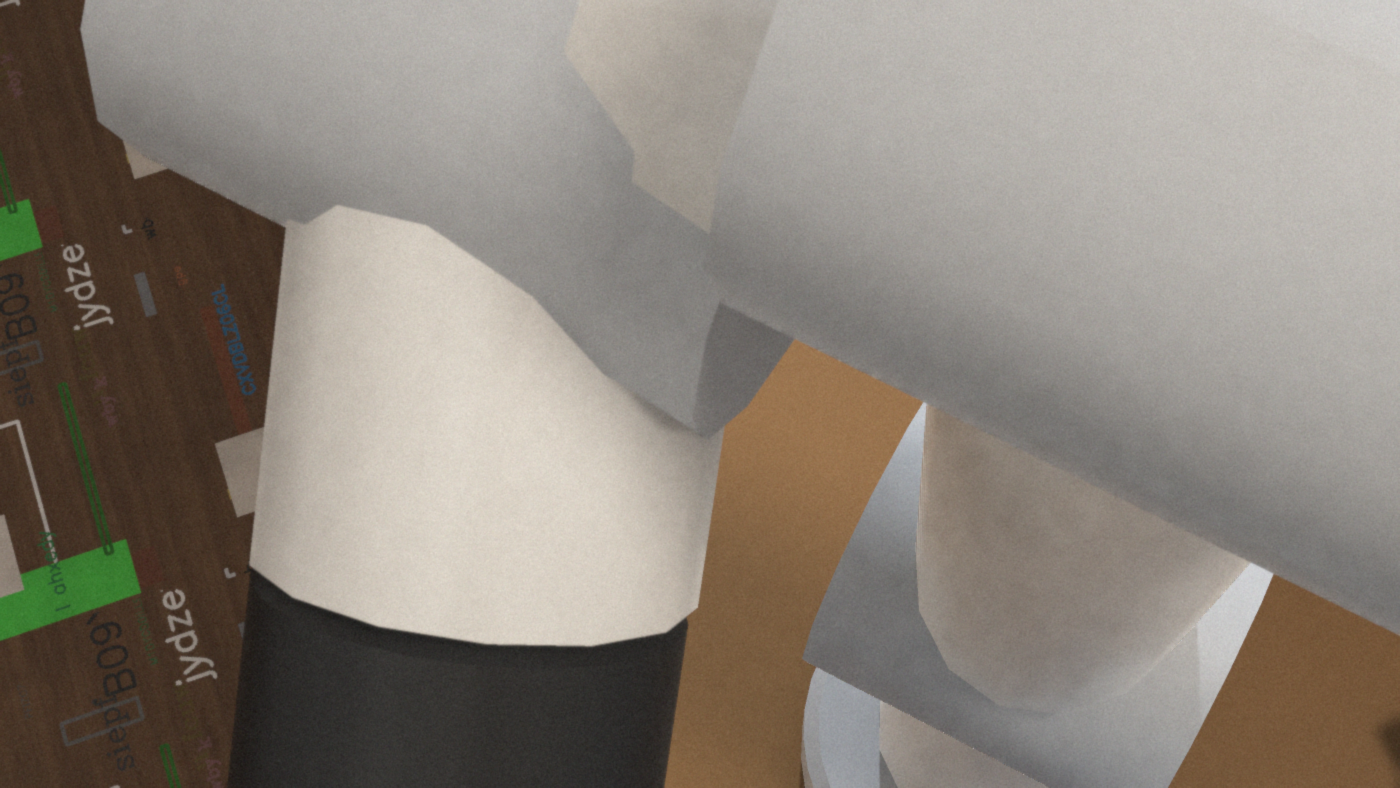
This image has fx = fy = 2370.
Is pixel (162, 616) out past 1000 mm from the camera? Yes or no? Yes
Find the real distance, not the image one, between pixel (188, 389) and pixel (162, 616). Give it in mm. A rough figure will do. It comes to 147 mm.
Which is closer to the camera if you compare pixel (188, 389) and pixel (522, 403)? Pixel (522, 403) is the nearer one.
